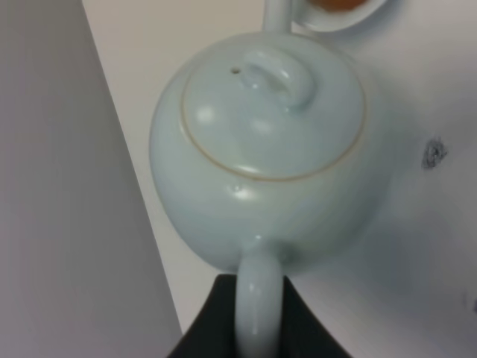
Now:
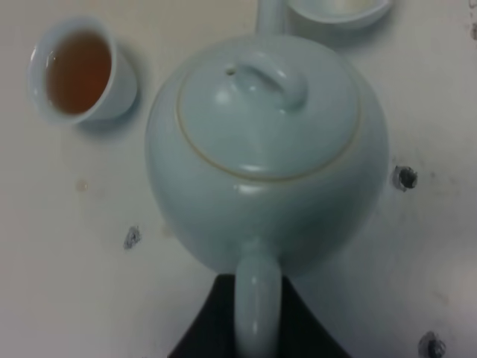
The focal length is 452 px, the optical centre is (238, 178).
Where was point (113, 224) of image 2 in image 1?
[399, 147]
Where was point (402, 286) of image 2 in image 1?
out of view
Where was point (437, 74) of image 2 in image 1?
out of view
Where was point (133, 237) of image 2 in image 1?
[434, 156]
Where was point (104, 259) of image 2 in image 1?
[395, 190]
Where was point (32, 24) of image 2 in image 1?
out of view
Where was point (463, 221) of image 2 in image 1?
out of view
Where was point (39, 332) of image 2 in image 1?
[324, 281]
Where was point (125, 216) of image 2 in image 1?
[415, 133]
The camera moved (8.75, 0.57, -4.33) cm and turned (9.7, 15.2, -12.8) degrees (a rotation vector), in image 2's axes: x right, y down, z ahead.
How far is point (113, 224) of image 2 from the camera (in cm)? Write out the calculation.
Match in image 1: (399, 147)
Lens distortion: small
Without the rotation = (399, 147) rotated by (-9.7, -15.2, 12.8) degrees = (269, 245)
Disparity in x = 269 - 113 = 156 px
Pixels from centre = 269 - 238 = 31 px
Depth = (focal length * move right - pixels from centre * move ahead) / disparity = (452 * 8.75 - 31 * (-4.33)) / 156 = (3955 - (-134.23)) / 156 = 4089.23 / 156 = 26.2 cm
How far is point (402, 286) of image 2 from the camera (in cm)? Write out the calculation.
Match in image 1: out of view, so can't triangulate
Estimated depth ~ 20.0 cm
